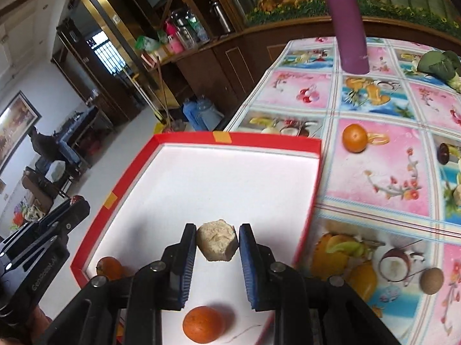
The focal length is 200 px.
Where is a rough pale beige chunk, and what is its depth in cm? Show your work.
Position in the image: (217, 241)
Opposite edges: (212, 221), (221, 260)
Size in pixels = sqrt((221 - 212)**2 + (260 - 221)**2) = 40 px
Real size ~ 2.4 cm
Distance from the camera = focal length * real size / size in pixels = 200 * 2.4 / 40 = 12.0 cm
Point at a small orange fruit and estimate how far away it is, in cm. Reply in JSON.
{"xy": [354, 138], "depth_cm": 16.9}
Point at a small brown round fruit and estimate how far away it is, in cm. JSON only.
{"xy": [109, 266], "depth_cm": 18.3}
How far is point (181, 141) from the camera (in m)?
0.296
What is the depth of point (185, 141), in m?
0.292
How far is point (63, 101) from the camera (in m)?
3.274
